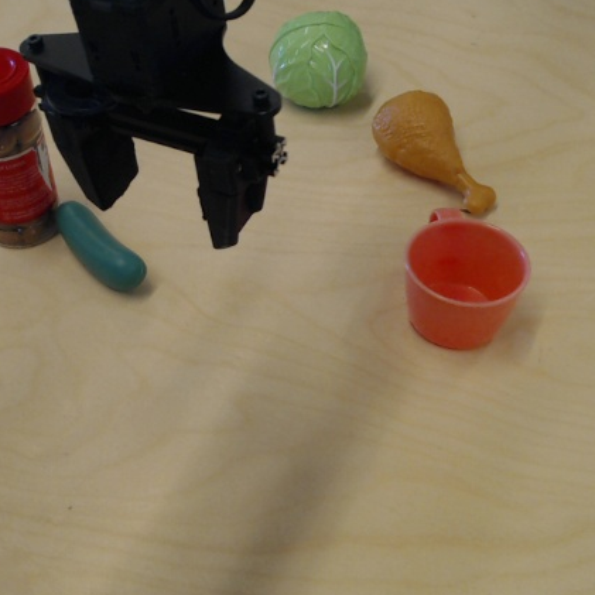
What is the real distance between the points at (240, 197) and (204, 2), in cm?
6.5
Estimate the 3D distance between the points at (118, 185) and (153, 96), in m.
0.073
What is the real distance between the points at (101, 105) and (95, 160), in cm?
2.5
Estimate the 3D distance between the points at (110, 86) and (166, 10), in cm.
3.4
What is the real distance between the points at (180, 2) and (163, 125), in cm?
4.4
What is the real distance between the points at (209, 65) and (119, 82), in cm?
3.1
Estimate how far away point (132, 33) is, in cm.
26.0
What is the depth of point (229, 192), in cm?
28.9
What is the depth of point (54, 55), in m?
0.300
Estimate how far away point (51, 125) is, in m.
0.311
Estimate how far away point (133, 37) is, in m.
0.261
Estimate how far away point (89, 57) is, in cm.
27.8
